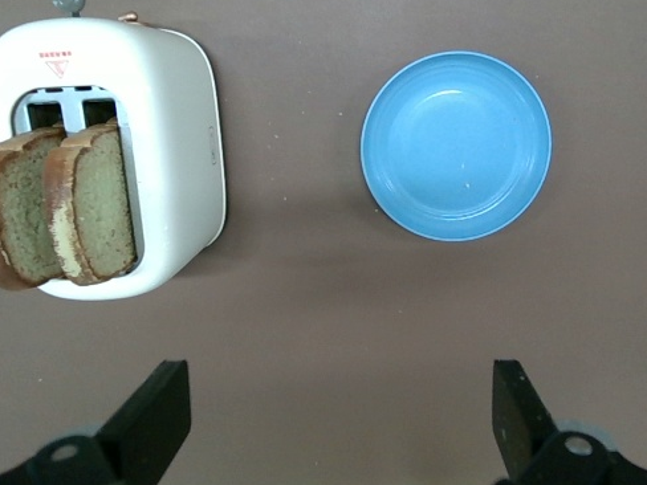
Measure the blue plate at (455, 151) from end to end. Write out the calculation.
Real size ≈ 19.8 cm
Edge pixels: (361, 146), (550, 146)
Apparent size = 550 - 361 = 189 px
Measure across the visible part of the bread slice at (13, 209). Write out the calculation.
Real size ≈ 10.5 cm
Edge pixels: (12, 289), (14, 137)
Apparent size = √((14 - 12)² + (289 - 137)²) = 152 px
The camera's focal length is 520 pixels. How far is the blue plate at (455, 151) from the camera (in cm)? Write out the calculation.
Depth = focal length × real size / apparent size = 520 × 19.8 / 189 = 54.5 cm
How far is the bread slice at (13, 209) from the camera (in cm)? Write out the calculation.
Depth = focal length × real size / apparent size = 520 × 10.5 / 152 = 35.9 cm
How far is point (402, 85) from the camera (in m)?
0.528
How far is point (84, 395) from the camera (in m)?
0.601
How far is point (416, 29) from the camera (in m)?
0.533
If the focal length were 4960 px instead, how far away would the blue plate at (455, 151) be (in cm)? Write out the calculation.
Depth = focal length × real size / apparent size = 4960 × 19.8 / 189 = 519.6 cm
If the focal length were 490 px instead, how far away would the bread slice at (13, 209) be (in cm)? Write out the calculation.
Depth = focal length × real size / apparent size = 490 × 10.5 / 152 = 33.8 cm
